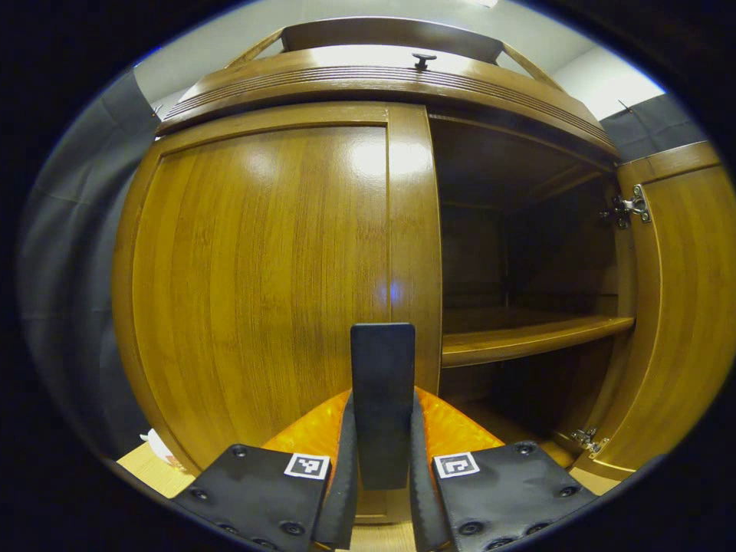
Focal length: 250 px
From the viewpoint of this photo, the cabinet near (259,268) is fifteen centimetres away.
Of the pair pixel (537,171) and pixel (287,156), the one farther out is pixel (537,171).
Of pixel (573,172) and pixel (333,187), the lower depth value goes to pixel (333,187).
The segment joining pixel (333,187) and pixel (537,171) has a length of twenty-eight centimetres.
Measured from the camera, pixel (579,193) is twenty-five centimetres away.
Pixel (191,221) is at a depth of fifteen centimetres.
